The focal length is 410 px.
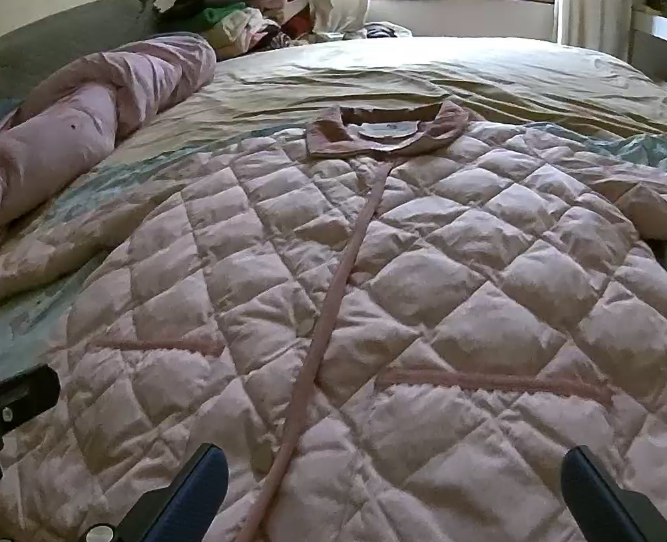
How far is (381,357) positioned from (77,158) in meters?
0.942

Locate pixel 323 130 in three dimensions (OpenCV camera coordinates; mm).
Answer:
(-19, -204, 568)

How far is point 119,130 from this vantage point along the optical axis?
3.242ft

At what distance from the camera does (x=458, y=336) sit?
242 mm

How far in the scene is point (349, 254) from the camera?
0.336 metres

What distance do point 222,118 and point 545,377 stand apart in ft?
2.909

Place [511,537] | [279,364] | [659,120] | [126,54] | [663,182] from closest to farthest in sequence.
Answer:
1. [511,537]
2. [279,364]
3. [663,182]
4. [659,120]
5. [126,54]

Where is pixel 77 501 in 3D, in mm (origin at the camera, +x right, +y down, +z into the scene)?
(-175, 137, 196)

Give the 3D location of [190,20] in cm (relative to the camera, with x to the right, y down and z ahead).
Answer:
(-76.3, -129.0, 170.7)

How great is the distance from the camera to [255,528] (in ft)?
0.574

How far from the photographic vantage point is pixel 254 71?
134.0 centimetres

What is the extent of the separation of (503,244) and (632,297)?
110mm

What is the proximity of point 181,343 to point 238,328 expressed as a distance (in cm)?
4.5

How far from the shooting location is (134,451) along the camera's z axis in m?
0.214

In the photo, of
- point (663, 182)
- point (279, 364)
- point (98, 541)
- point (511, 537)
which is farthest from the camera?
point (663, 182)

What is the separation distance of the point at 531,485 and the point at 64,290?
53.4 centimetres

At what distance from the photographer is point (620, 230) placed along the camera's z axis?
0.290 m

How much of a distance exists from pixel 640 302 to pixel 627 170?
22.8cm

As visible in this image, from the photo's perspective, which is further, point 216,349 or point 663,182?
point 663,182

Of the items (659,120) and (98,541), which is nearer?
(98,541)

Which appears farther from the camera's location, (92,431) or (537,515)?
(92,431)

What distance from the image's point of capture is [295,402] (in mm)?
230

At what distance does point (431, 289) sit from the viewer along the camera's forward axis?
279 millimetres
